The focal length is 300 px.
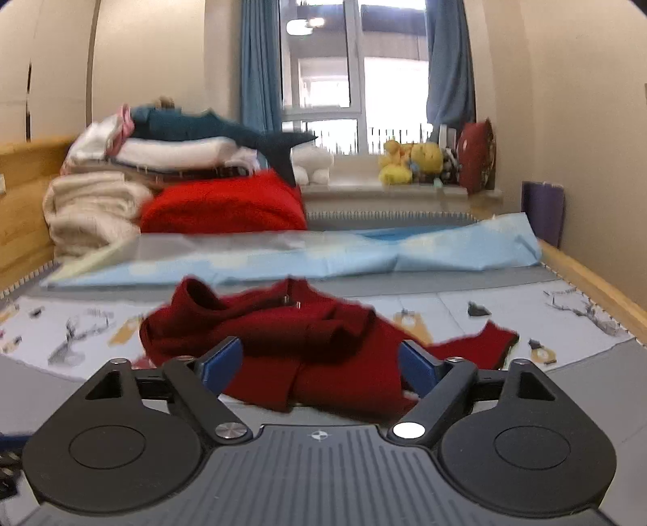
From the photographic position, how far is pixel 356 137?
210.5cm

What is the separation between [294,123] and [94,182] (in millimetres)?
1543

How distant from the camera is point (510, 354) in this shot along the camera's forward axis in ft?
1.481

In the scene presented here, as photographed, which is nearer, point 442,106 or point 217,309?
point 217,309

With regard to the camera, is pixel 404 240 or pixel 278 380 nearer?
pixel 278 380

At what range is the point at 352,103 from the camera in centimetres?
200.0

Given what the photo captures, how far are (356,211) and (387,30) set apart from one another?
5.350 feet

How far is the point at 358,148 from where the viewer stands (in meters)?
2.140

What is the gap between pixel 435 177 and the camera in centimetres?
142.0

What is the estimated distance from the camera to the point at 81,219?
875 millimetres

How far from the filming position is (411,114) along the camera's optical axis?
6.475 feet

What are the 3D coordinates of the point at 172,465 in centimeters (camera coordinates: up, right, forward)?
(-3.6, -2.8, 4.3)

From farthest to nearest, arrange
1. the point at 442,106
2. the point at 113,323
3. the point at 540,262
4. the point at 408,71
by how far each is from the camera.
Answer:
the point at 408,71
the point at 442,106
the point at 540,262
the point at 113,323

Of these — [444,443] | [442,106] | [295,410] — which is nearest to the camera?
[444,443]

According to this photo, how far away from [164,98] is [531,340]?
1647 millimetres

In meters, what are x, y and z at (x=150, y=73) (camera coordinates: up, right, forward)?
(1.059, -0.910, 1.158)

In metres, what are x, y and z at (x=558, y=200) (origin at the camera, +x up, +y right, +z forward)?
(0.315, 1.045, 1.009)

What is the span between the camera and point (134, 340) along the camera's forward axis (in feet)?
1.775

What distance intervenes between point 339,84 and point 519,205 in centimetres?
153.7

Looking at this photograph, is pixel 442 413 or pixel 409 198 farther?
pixel 409 198

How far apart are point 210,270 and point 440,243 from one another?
694 millimetres

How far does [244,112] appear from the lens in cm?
173.9

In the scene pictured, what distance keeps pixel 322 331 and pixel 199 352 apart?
0.217 metres
